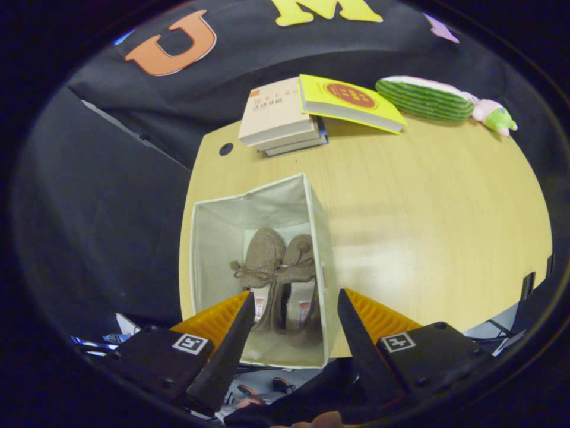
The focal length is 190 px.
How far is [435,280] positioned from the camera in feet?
0.847

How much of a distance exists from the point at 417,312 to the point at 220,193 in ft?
1.869

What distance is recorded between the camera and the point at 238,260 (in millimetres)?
379

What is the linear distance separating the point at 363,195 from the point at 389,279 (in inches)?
7.84

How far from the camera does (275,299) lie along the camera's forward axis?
1.069 ft

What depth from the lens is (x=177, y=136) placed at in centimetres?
74.3

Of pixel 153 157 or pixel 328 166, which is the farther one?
pixel 153 157

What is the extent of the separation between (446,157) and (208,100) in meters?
0.809

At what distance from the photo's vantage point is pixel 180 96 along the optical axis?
531 millimetres

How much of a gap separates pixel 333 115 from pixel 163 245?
36.90 inches

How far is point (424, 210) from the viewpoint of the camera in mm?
317

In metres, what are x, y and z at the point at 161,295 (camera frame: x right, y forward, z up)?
(-0.639, 0.759, -0.462)

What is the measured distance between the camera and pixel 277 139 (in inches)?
16.72

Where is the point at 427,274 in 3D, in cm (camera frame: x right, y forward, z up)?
(26.0, 26.9, -12.4)

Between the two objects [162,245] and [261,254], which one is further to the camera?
[162,245]

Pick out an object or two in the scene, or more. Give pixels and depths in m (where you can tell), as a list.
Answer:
- watermelon plush toy (424,98): 0.301 m
- yellow book (352,102): 0.354 m
- worktop (431,226): 0.300 m
- open storage box (319,237)

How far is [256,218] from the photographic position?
0.353m

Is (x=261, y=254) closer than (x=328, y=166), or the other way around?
(x=261, y=254)
